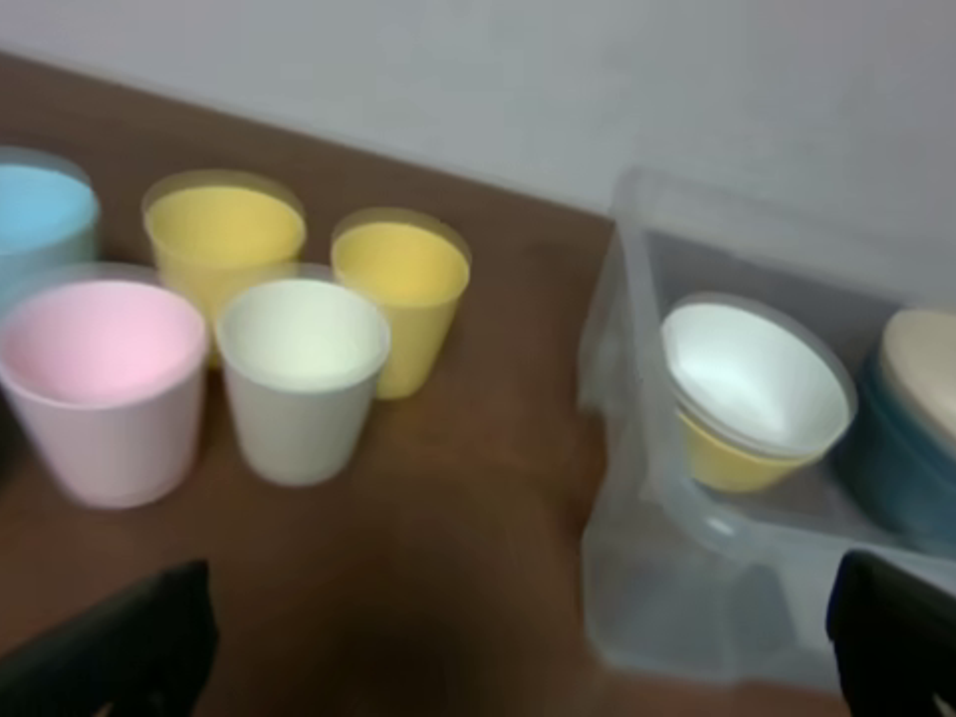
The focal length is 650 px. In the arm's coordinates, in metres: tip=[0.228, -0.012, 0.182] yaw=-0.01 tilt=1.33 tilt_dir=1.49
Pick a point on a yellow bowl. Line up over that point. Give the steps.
Yellow bowl: pixel (735, 471)
Going straight down, the gripper lands: below the image
Gap right in the image ≈ 0.180 m
Gap up in the image ≈ 0.190 m
Image right, in the arm's axes = (cos(yaw), sin(yaw)) = (cos(-0.01), sin(-0.01)) = (1.000, -0.010)
Image up, in the arm's axes = (-sin(yaw), cos(yaw)) = (0.010, 1.000)
Move = gap right × image right + gap up × image up = 0.180 × (1.000, -0.010) + 0.190 × (0.010, 1.000) = (0.182, 0.188) m
New position = tip + move = (0.228, -0.012) + (0.182, 0.188) = (0.410, 0.176) m
Distance to move = √(0.182² + 0.188²) = 0.262 m
Lined up to begin with (within 0.02 m)? 0.262 ≥ 0.02, so no
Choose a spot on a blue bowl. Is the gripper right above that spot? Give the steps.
Blue bowl: pixel (917, 488)
Going straight down, the gripper lands: below the image
Gap right in the image ≈ 0.276 m
Gap up in the image ≈ 0.178 m
Image right, in the arm's axes = (cos(yaw), sin(yaw)) = (cos(-0.01), sin(-0.01)) = (1.000, -0.010)
Image up, in the arm's axes = (-sin(yaw), cos(yaw)) = (0.010, 1.000)
Move = gap right × image right + gap up × image up = 0.276 × (1.000, -0.010) + 0.178 × (0.010, 1.000) = (0.278, 0.175) m
New position = tip + move = (0.228, -0.012) + (0.278, 0.175) = (0.506, 0.163) m
Distance to move = √(0.278² + 0.175²) = 0.328 m
Lined up (within 0.02 m)? 0.328 ≥ 0.02, so no
